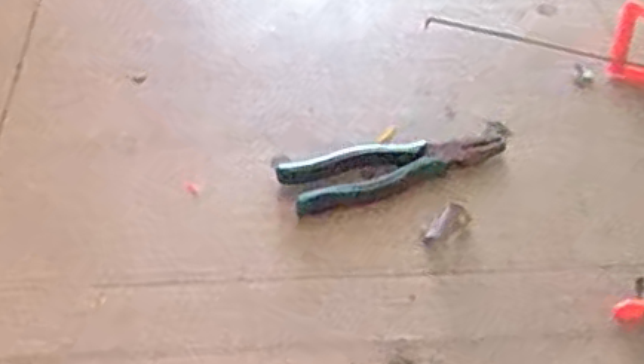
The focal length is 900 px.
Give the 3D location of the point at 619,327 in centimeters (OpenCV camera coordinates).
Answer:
(21.3, 10.4, 63.5)

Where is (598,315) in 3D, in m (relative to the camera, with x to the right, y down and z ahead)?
(0.200, 0.097, 0.643)

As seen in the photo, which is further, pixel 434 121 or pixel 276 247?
pixel 434 121

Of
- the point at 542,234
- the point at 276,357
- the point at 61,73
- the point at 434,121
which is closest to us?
the point at 276,357

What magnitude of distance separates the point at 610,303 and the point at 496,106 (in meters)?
0.25

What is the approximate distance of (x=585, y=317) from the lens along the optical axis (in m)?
0.64

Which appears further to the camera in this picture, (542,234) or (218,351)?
(542,234)

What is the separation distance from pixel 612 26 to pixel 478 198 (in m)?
0.24

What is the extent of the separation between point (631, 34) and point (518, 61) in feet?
0.37

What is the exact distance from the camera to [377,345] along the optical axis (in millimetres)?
636

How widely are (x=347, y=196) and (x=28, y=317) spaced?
0.844 ft

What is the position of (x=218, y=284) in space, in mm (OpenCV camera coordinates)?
(-79, 78, 691)

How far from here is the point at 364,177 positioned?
733 mm

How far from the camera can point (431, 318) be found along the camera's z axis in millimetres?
651

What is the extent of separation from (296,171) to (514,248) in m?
0.19

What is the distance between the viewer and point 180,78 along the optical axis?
36.38 inches

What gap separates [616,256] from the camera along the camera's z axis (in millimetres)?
683

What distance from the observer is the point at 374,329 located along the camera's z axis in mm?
646

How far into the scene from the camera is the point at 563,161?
2.577ft

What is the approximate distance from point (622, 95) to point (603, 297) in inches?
9.90

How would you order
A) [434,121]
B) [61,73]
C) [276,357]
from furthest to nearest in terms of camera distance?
[61,73]
[434,121]
[276,357]

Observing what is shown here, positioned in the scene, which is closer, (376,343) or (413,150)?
(376,343)

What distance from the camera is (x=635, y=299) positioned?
2.123 feet
